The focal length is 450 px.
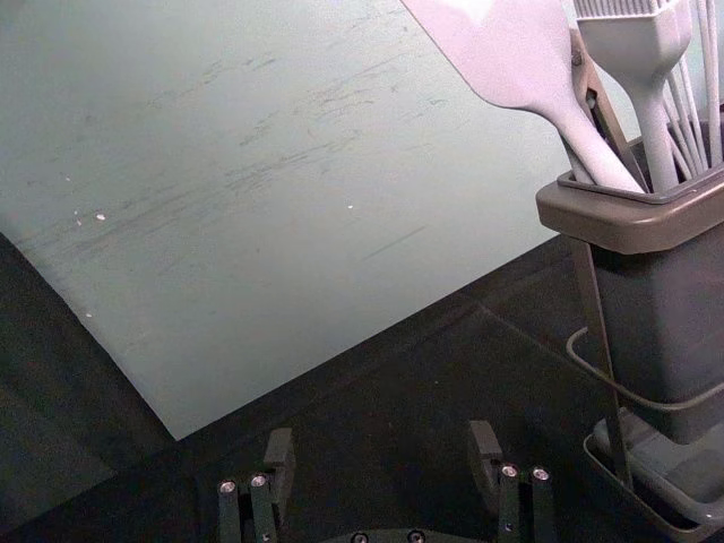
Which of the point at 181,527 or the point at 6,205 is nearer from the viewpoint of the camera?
the point at 181,527

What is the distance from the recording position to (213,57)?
585 millimetres

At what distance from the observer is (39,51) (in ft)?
1.725

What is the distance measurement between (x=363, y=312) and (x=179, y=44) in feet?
1.589

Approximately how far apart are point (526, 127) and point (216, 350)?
642 millimetres

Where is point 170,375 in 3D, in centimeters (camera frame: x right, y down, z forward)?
(-30.6, 17.4, 70.2)

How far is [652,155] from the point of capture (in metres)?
0.174

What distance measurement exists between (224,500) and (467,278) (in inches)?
28.62

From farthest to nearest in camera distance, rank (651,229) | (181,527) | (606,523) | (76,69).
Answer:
1. (76,69)
2. (181,527)
3. (606,523)
4. (651,229)

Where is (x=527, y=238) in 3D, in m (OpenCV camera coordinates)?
(0.311, -0.050, 0.843)

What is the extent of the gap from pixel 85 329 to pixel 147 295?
0.091 m

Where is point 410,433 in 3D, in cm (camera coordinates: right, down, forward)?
(3.4, 12.6, 33.0)

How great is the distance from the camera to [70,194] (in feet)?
1.909

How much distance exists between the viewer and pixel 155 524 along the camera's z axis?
336 millimetres

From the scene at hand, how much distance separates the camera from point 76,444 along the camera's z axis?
1.949 feet

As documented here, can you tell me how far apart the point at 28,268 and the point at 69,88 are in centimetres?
23.3

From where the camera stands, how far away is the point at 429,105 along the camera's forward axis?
2.300 ft

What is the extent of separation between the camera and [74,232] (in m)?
0.597

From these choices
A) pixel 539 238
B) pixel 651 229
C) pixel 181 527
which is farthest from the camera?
pixel 539 238

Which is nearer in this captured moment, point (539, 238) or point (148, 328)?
point (148, 328)

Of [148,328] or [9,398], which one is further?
[148,328]

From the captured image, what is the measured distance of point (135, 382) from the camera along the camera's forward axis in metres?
0.686

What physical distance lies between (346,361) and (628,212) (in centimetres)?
30.3
